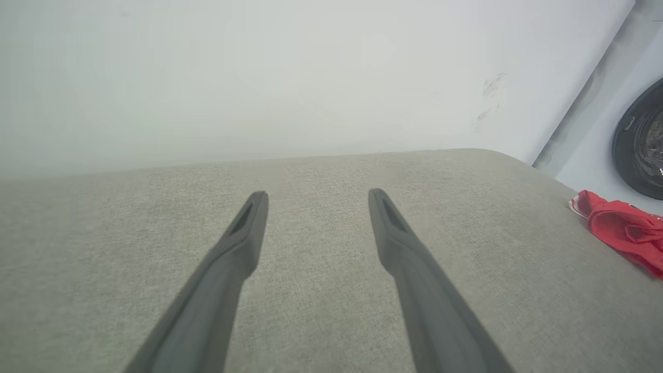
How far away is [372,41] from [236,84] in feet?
0.909

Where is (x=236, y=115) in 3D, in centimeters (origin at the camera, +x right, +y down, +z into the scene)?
(-17.6, -11.7, 48.0)

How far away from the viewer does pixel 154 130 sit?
0.438 meters

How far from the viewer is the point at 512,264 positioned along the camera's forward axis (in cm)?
25.3

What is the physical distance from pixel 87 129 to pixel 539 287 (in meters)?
0.641

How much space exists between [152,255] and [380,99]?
1.720 ft

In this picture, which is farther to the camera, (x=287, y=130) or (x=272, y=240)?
(x=287, y=130)

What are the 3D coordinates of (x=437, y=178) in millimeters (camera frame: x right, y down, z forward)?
(164, 2, 387)

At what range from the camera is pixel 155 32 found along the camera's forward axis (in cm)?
37.0

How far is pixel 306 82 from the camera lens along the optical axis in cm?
50.0

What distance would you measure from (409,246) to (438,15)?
62.4 centimetres

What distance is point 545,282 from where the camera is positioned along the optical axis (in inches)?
9.50

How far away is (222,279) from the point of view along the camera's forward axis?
0.219 feet

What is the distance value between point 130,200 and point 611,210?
1.908ft

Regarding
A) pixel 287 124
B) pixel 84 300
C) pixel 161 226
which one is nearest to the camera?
pixel 84 300

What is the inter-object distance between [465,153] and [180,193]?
509 mm

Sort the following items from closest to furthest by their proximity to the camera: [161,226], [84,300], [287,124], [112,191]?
[84,300], [161,226], [112,191], [287,124]

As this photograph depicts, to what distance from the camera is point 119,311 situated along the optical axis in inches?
6.37

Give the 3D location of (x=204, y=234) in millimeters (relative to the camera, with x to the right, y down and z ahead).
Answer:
(-113, 52, 227)

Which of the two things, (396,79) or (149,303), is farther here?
(396,79)

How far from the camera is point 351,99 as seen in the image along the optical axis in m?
0.558

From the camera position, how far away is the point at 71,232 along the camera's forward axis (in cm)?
21.1

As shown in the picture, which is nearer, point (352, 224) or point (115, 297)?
point (115, 297)
